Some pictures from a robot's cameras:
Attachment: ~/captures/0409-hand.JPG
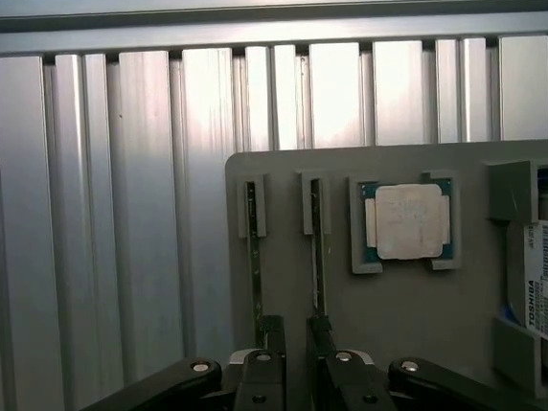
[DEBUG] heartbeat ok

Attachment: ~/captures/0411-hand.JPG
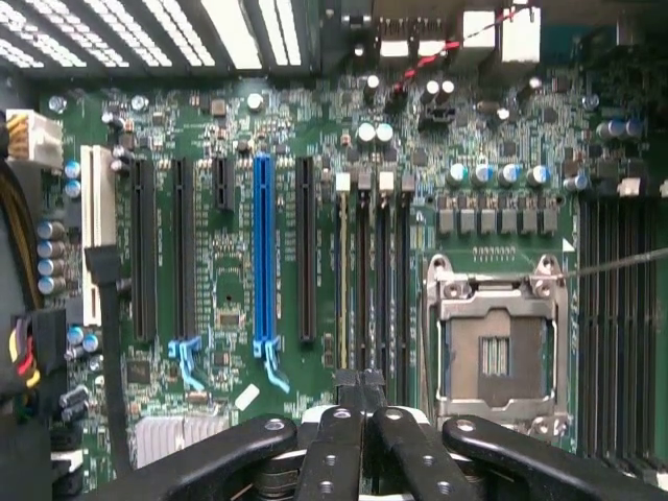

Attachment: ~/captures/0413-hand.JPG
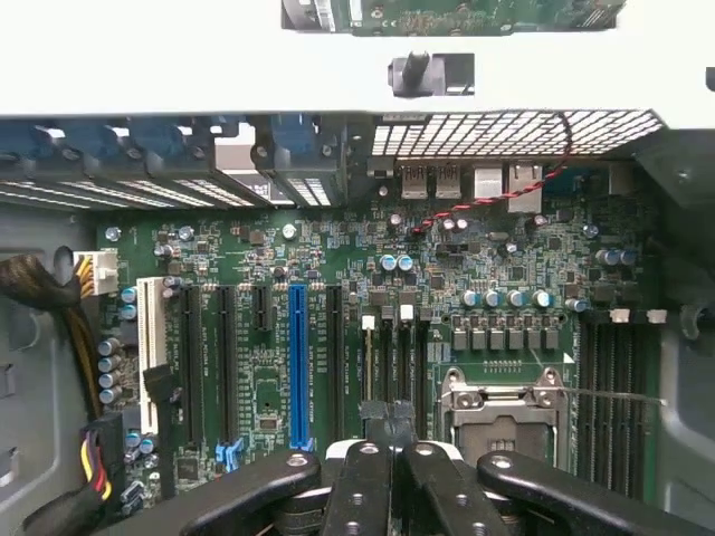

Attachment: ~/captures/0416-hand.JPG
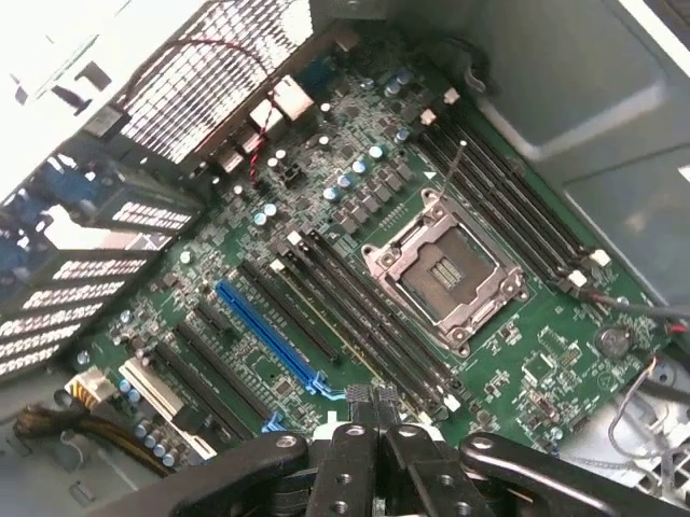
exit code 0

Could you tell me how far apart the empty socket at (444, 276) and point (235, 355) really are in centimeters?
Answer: 15.3 centimeters
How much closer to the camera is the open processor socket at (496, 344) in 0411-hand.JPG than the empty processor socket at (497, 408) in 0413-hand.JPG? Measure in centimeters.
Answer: 4.0 centimeters
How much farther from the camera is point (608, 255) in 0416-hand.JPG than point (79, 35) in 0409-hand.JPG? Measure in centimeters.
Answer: 5.4 centimeters
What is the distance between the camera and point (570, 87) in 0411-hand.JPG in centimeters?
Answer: 20.8 centimeters
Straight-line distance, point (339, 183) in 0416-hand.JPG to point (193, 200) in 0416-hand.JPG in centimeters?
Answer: 9.5 centimeters
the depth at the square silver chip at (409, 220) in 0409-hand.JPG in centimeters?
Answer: 21.7 centimeters
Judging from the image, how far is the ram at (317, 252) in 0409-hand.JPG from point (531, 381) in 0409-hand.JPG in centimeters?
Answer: 13.2 centimeters
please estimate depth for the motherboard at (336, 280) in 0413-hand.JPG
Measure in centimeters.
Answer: 25.0 centimeters
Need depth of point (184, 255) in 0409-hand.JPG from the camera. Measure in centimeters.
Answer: 23.9 centimeters
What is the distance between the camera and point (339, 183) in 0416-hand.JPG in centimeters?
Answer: 28.1 centimeters
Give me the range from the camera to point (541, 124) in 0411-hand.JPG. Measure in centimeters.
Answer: 20.9 centimeters
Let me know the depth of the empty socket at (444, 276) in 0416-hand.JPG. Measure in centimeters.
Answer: 28.8 centimeters
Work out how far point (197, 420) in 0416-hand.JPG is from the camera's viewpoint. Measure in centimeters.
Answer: 27.6 centimeters
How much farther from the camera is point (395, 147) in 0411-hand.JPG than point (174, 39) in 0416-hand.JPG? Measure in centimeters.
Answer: 6.6 centimeters
